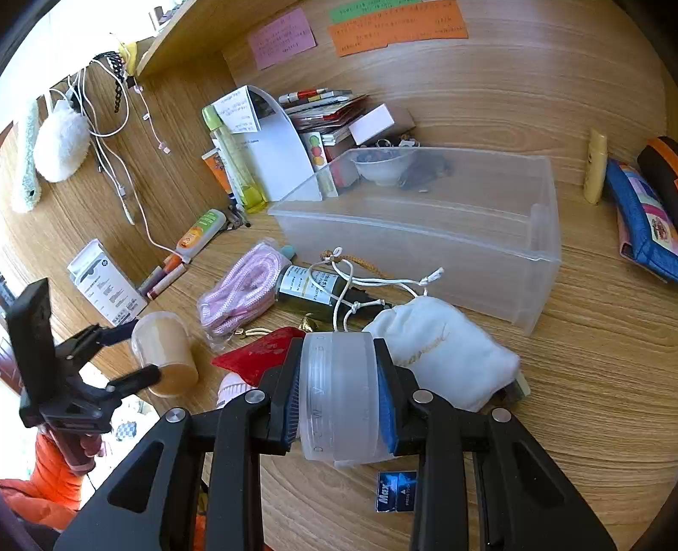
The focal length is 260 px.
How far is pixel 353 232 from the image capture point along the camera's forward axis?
0.679 feet

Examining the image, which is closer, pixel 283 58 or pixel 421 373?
pixel 421 373

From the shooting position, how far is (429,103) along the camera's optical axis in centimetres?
31.5

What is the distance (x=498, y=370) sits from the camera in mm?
101

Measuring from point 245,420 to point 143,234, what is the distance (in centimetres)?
46.2

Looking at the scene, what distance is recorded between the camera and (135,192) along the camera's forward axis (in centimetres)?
34.0

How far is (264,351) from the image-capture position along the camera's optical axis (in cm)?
17.1

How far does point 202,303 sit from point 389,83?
40.2 centimetres

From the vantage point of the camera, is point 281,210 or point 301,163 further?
point 301,163

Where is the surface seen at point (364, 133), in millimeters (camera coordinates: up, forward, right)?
(202, 338, 36)

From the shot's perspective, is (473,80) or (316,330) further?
(473,80)

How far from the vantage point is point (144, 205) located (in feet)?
1.20

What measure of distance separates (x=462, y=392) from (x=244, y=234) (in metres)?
0.39

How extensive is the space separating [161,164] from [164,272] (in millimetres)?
200

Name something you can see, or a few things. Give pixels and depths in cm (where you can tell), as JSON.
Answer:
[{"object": "red tag", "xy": [259, 353], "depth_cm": 16.9}, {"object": "frosted round lid", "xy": [338, 391], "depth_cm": 9.0}, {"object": "white bowl", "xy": [382, 167], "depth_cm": 32.6}, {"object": "white pouch", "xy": [442, 361], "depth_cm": 12.3}, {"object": "clear plastic bin", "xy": [425, 237]}, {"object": "blue pouch", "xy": [643, 220]}]

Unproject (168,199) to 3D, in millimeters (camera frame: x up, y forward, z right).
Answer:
(143, 401, -315)

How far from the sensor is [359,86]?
34.7 centimetres

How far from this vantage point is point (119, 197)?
0.32 metres
